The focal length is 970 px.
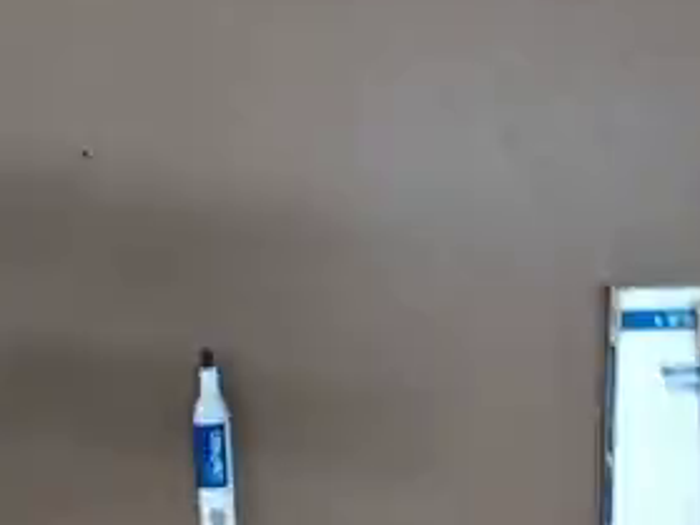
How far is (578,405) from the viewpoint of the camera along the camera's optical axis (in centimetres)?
42.2

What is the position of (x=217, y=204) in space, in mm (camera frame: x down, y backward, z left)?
(-24, -414, 56)

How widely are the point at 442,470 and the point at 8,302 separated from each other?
201 millimetres

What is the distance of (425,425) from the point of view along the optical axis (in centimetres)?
42.2

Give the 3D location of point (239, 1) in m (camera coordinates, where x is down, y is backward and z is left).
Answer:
(-0.109, -0.408, 0.046)

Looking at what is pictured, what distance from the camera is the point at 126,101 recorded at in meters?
0.410

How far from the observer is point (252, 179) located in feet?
1.355

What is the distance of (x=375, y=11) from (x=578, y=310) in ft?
0.504

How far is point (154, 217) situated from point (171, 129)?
0.038 meters

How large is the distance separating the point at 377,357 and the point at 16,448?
16.2 cm

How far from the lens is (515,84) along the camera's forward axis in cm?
41.2

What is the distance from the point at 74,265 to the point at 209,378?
2.97 inches

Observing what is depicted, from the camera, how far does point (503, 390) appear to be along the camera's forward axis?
16.59 inches

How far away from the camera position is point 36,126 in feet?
1.346

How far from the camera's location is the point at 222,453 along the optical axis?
41.0 centimetres

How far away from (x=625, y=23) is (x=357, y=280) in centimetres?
15.6

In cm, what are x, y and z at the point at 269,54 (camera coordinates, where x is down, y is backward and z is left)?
(-8.7, -40.9, 3.4)

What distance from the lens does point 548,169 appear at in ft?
1.360
